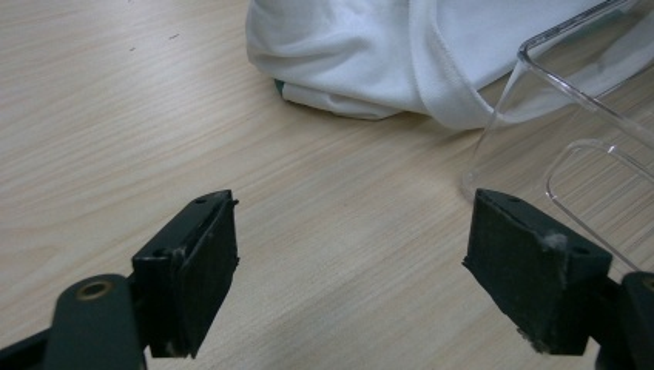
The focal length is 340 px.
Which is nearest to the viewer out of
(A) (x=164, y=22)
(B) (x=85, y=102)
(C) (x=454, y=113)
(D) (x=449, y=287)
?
(D) (x=449, y=287)

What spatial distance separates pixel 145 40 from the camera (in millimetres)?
269

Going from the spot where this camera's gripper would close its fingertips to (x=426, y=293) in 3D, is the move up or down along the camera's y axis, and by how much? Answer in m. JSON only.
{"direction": "down", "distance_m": 0.041}

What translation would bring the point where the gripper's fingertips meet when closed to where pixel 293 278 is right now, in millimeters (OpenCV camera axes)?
(-25, 35, 40)

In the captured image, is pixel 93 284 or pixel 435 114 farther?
pixel 435 114

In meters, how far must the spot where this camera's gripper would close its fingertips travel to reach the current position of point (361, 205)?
0.062

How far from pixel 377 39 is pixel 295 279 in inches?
5.24

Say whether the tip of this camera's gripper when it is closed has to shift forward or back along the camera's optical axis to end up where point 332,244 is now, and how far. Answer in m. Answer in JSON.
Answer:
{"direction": "forward", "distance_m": 0.049}

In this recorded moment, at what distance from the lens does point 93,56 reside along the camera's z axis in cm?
25.8

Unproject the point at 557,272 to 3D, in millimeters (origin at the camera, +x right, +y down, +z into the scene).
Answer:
(41, 16, 59)

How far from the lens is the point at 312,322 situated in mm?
142

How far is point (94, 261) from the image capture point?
160 mm

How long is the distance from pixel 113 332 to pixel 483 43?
20.2cm

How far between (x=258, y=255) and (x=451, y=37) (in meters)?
0.155

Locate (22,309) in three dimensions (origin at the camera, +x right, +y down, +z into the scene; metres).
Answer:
(-0.135, 0.055, 0.147)

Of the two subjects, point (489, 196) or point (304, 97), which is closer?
point (489, 196)

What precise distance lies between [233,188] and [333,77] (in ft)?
0.270

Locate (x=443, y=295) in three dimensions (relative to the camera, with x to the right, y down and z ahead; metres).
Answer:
(0.051, 0.048, 0.147)

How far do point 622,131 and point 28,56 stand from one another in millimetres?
370

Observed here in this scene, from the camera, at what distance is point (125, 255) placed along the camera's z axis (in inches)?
6.35

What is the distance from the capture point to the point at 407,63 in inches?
7.19

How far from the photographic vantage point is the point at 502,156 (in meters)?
0.167

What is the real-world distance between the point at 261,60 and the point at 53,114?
148 millimetres

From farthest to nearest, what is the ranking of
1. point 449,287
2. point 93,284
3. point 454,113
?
point 454,113 → point 449,287 → point 93,284

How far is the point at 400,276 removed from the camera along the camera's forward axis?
15.2cm

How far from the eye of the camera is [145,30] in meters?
0.278

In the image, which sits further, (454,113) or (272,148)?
(272,148)
